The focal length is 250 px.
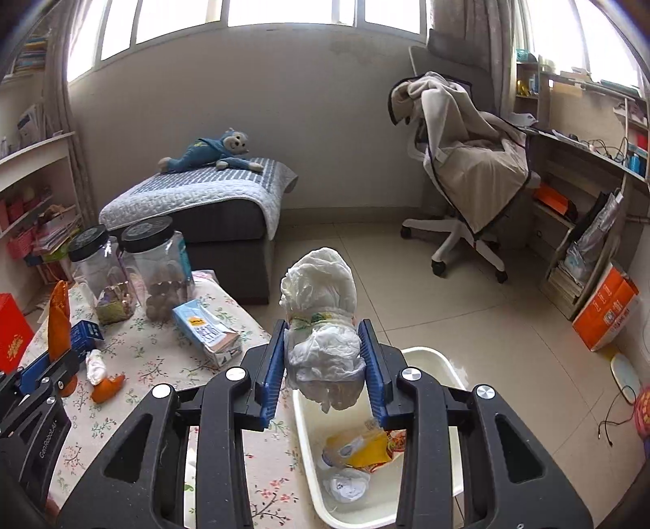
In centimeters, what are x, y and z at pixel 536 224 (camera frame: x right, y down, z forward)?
(134.3, -26.9, 116.2)

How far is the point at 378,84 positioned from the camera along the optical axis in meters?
0.963

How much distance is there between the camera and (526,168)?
653mm

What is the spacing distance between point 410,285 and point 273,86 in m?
1.039

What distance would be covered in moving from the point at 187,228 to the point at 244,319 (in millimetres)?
344

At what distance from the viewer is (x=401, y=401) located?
6.9cm

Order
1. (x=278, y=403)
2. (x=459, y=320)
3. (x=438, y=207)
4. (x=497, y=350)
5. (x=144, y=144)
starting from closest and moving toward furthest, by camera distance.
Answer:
(x=278, y=403), (x=497, y=350), (x=459, y=320), (x=144, y=144), (x=438, y=207)

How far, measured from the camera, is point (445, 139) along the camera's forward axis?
713 mm

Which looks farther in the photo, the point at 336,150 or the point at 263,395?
the point at 336,150

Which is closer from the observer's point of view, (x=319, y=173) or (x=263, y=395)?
(x=263, y=395)

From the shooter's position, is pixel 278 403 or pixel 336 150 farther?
pixel 336 150

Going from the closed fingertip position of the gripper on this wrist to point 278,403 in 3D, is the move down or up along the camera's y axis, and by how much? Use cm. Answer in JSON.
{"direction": "down", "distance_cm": 13.1}

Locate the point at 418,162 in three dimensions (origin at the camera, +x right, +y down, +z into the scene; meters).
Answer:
(0.507, -0.563, 1.223)

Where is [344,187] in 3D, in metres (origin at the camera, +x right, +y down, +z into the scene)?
(0.097, -0.403, 1.242)

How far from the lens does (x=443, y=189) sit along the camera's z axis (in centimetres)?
71.4

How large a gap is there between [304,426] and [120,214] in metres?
0.729

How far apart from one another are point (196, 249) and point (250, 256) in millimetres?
157

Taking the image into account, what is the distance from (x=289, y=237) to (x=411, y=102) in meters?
0.835

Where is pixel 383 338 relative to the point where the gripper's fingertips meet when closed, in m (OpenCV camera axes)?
(0.167, 0.173, 0.568)

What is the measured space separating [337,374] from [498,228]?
1.461m

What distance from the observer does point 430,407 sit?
0.060m

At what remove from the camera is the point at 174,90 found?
794mm

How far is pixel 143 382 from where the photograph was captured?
260mm

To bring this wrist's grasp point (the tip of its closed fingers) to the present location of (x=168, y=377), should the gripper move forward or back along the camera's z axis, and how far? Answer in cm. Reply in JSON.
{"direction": "forward", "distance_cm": 14.7}

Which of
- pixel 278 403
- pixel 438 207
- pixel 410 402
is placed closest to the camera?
pixel 410 402

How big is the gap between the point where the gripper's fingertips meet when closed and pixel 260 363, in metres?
0.048

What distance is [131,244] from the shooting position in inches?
11.06
